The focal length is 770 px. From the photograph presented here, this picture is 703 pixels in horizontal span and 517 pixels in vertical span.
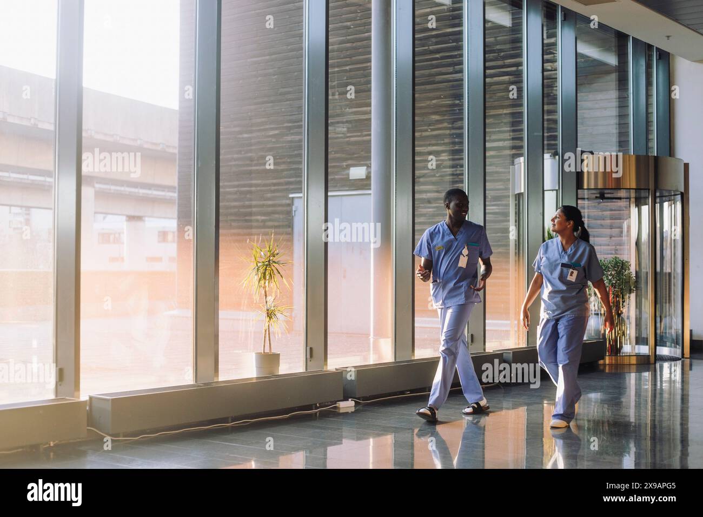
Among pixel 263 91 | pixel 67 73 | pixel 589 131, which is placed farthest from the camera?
pixel 589 131

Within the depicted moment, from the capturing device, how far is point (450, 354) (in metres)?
5.46

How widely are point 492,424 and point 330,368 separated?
1670 millimetres

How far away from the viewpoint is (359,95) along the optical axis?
712cm

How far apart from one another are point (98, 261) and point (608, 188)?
21.7ft

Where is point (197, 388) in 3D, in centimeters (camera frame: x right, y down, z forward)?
(-102, 86, 515)

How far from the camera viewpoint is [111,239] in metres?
5.19

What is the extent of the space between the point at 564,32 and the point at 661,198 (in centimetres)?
246

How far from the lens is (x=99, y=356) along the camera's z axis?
5031 millimetres

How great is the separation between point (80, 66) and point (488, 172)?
196 inches

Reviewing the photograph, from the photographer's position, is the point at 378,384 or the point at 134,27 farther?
the point at 378,384

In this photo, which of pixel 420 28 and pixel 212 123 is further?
pixel 420 28

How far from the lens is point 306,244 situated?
6371 millimetres

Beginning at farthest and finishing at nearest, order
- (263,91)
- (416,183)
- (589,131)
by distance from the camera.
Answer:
(589,131) → (416,183) → (263,91)

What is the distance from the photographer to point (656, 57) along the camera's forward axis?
1120 centimetres

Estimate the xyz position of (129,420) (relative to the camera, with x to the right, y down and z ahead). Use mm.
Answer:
(-1349, 984, 4707)

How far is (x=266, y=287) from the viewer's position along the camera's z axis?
19.7 ft

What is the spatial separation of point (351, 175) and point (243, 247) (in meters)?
1.54

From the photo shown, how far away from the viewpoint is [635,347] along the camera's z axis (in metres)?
9.67

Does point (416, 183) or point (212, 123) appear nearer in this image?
point (212, 123)

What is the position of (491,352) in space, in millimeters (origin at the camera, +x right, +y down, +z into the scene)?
(1437, 970, 7965)

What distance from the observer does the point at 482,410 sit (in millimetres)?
5922

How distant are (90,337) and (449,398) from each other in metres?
3.20
